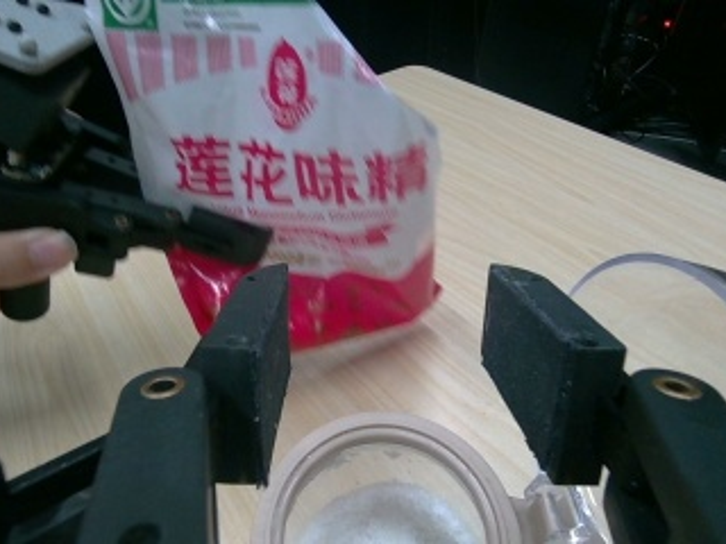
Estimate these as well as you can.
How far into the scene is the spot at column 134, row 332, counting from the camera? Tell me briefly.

32.6 cm or so.

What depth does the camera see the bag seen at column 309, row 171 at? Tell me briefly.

The depth is 22.4 cm.

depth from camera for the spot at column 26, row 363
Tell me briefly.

30.9 cm or so.

